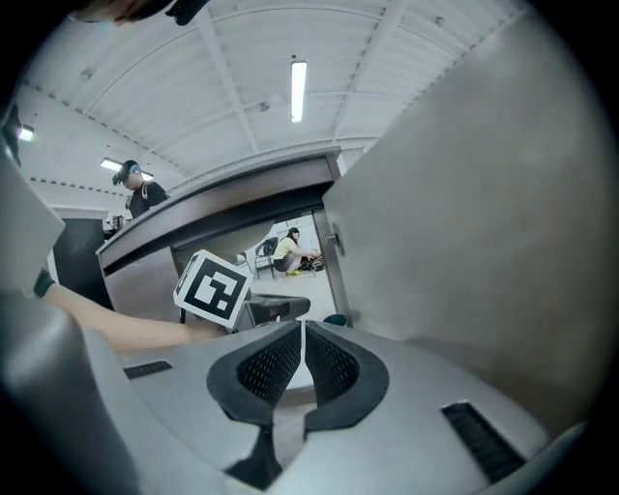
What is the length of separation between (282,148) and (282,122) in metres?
0.74

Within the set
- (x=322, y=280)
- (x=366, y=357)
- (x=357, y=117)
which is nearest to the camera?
(x=366, y=357)

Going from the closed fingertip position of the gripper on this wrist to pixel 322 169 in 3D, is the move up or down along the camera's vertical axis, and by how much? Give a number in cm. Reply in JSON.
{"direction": "up", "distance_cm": 20.4}

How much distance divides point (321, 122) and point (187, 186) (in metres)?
3.65

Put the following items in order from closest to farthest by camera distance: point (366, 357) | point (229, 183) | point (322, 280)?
point (366, 357)
point (229, 183)
point (322, 280)

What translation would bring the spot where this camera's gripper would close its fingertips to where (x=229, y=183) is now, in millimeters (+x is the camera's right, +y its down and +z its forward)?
(-141, -176, 139)

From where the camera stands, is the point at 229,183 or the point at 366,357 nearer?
the point at 366,357

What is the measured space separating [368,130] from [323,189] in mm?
4484

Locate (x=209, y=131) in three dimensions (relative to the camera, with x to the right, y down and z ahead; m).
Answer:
(-1.818, -2.152, 1.981)

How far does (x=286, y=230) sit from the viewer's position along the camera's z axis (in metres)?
2.86

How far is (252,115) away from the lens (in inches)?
78.42

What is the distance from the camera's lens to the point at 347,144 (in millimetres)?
3377

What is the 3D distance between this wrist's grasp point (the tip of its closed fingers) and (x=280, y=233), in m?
2.81

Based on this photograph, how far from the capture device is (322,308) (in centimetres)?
123.0

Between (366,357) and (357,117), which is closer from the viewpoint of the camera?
(366,357)

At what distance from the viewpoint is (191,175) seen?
2846 millimetres

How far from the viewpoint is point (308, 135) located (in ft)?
9.93

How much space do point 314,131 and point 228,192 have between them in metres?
3.85

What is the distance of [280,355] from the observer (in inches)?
3.46

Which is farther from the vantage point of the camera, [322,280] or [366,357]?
[322,280]

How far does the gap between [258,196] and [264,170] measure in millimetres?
51

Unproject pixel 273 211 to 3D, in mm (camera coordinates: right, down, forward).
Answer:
(-68, -72, 280)

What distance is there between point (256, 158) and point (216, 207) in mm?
3743

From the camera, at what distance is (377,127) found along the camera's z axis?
305.4 centimetres

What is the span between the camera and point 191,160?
8.213 feet

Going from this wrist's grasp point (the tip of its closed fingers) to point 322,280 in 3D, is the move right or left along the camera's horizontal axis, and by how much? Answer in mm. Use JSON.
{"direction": "right", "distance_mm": 193}

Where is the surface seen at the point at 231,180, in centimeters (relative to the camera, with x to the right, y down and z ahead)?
(-14.4, -12.9, 24.6)
